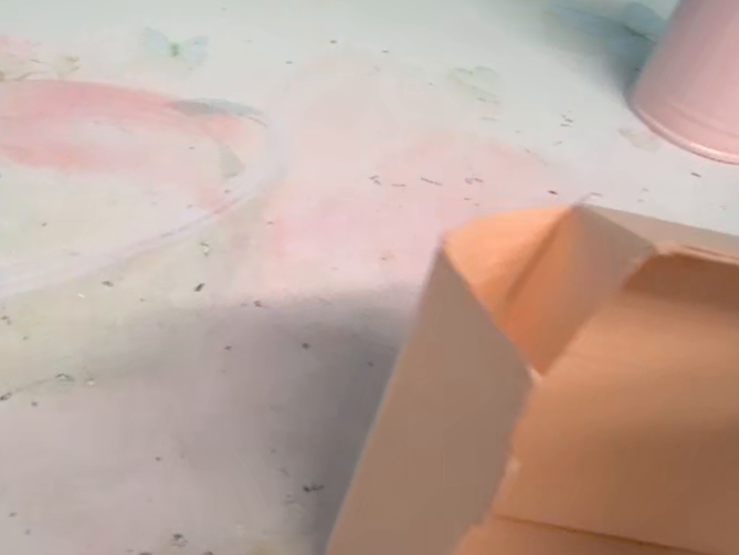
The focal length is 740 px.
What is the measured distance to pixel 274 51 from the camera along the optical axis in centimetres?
46.4

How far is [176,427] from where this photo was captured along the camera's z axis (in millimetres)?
254

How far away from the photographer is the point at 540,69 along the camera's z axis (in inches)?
21.33

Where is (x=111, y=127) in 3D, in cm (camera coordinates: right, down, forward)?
(-13.4, -7.1, 36.4)

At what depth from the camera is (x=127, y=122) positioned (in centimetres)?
37.2

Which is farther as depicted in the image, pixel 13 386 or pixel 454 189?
pixel 454 189

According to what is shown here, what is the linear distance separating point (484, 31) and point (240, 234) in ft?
0.997

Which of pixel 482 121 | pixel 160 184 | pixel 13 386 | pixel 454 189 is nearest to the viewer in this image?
pixel 13 386

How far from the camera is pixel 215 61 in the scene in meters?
0.437

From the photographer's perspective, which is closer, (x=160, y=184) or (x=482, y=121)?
(x=160, y=184)

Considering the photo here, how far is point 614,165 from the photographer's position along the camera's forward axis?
470 mm

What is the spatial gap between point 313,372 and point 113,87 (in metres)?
0.203

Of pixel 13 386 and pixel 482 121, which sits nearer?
pixel 13 386

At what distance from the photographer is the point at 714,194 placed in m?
0.477

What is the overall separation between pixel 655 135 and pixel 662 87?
27 mm

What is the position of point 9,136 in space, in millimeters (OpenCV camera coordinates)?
(-177, -64, 338)

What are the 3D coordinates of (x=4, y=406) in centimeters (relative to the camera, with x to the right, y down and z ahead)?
(-12.7, 4.2, 23.9)

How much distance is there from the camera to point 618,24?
0.636m

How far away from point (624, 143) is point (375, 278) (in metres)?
0.229

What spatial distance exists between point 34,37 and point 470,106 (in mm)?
265

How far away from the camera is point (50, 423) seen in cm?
24.0

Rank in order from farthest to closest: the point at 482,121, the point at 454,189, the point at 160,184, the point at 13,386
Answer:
the point at 482,121
the point at 454,189
the point at 160,184
the point at 13,386

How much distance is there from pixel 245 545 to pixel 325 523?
0.093 ft
